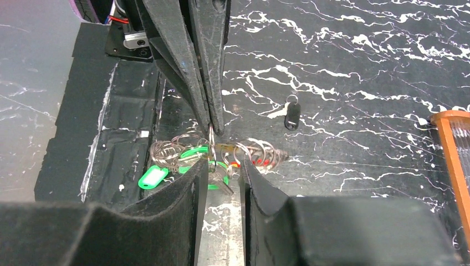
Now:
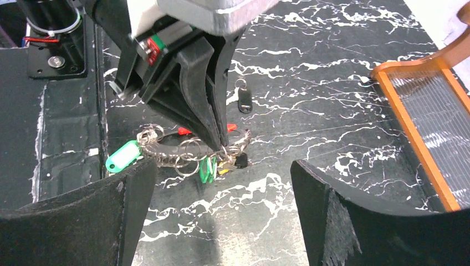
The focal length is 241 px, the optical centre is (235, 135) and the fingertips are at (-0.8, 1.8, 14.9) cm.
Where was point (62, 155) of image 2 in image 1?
[118, 131]
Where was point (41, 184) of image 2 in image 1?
[96, 153]
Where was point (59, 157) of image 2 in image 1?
[115, 131]
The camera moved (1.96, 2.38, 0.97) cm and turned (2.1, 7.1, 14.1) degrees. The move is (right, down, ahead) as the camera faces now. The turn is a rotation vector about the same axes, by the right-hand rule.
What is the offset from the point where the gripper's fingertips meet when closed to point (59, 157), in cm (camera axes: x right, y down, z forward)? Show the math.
In image 1: (115, 131)
Lens distortion: small, but the parallax is too slight for a reliable depth
Depth ≈ 28.7 cm
Right of the camera ≈ -21.3 cm
Down from the camera ≈ 2.6 cm
Offset = (right, down, depth) - fingertips = (-21.3, 2.6, 28.7) - (-0.8, 1.8, 14.9) = (-20.5, 0.8, 13.8) cm
Would closing now pinch that exact spot? no
